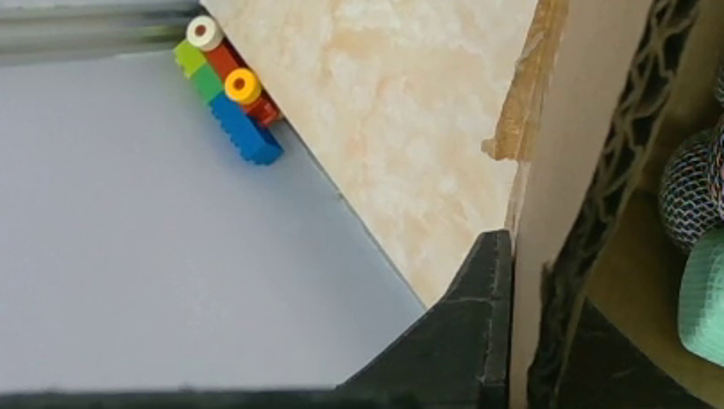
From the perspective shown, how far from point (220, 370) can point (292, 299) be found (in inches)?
3.24

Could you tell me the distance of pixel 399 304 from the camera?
624 millimetres

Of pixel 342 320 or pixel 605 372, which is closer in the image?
pixel 605 372

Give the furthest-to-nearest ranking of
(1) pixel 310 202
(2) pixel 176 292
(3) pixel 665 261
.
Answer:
(1) pixel 310 202 > (2) pixel 176 292 > (3) pixel 665 261

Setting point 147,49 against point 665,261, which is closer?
point 665,261

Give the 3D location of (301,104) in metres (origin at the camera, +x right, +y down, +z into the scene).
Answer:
(-0.044, -0.077, 0.612)

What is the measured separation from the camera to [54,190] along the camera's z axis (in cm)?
58.2

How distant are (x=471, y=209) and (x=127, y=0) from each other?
0.36m

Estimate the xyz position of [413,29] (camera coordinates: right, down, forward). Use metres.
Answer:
(0.035, -0.115, 0.507)

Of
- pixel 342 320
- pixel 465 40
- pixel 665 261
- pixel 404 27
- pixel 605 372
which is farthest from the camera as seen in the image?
pixel 342 320

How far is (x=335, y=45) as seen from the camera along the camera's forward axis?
22.35 inches

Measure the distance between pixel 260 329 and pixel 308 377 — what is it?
0.159ft

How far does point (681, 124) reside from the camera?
217 mm

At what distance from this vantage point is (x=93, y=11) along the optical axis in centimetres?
66.8

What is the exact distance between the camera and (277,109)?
2.146ft

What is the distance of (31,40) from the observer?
25.06 inches

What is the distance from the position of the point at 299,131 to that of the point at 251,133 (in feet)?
0.17

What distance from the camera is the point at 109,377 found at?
20.12 inches

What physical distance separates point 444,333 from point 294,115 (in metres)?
0.54

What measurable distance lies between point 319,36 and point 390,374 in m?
0.52

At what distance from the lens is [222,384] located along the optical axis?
21.14 inches

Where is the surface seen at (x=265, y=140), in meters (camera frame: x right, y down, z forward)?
(-0.075, -0.053, 0.652)

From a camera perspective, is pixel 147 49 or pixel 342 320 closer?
pixel 342 320
